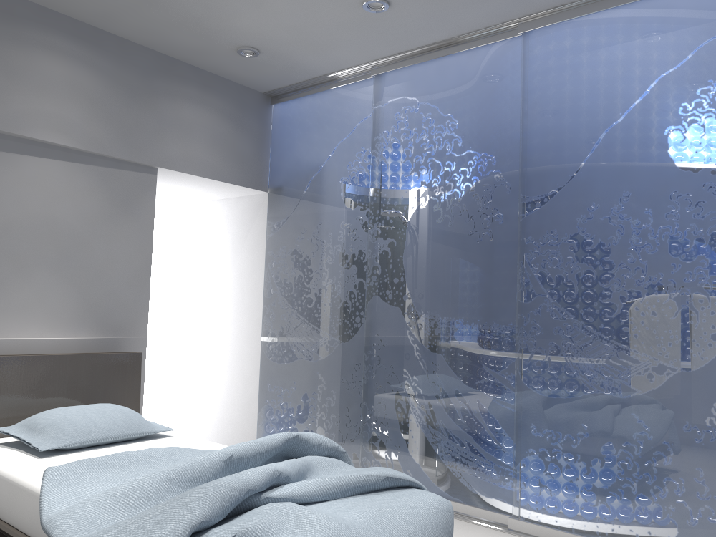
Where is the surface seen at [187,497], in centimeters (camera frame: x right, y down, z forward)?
(-48, 65, 179)

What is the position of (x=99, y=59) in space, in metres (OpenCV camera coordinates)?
(-1.55, -1.26, 3.80)

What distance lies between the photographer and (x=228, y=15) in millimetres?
3570

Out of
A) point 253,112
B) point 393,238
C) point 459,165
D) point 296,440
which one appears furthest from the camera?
point 253,112

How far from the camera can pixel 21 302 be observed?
348cm

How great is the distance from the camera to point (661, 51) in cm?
301

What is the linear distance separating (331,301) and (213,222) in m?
1.54

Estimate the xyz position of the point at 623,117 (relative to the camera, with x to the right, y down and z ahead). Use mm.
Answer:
(1297, -735, 3099)

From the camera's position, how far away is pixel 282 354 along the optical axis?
181 inches

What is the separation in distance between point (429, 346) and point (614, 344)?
3.53ft

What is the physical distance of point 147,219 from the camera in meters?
4.08

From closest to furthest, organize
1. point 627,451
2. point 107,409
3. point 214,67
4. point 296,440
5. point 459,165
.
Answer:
point 296,440
point 627,451
point 107,409
point 459,165
point 214,67

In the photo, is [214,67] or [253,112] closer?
[214,67]

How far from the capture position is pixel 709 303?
2.80 meters

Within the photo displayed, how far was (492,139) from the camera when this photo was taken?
11.8 ft

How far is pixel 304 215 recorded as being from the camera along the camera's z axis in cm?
456

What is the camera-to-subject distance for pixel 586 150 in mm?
3209

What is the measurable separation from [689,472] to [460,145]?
6.72 feet

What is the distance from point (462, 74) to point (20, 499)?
308 cm

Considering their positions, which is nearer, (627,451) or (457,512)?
(627,451)

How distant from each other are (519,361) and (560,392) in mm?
260

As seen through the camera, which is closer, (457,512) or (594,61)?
(594,61)

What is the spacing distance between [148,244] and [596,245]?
2697mm
